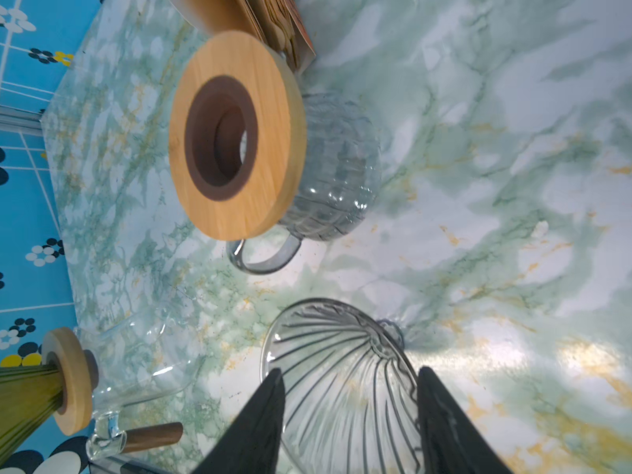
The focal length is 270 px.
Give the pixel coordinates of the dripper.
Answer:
(338, 361)

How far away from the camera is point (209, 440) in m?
0.39

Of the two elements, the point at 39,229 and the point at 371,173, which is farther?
the point at 39,229

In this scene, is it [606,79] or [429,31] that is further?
[429,31]

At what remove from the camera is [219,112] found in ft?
0.51

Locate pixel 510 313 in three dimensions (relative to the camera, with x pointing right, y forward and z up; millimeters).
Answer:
(127, 158, -47)

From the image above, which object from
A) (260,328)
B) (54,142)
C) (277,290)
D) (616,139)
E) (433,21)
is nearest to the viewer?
(616,139)

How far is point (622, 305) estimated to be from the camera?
0.12 meters

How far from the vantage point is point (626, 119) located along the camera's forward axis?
11.7 cm

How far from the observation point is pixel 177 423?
14.65 inches

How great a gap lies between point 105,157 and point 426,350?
583 mm

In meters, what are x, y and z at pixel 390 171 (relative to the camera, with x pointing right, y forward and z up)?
(0.059, 0.199, 0.048)

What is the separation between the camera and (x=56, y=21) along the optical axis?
535 mm

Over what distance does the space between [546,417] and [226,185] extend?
232mm

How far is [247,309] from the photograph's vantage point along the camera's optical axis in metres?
0.32

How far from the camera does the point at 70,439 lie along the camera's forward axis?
2.247ft

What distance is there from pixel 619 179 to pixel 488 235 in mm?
70

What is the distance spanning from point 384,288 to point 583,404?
0.446ft
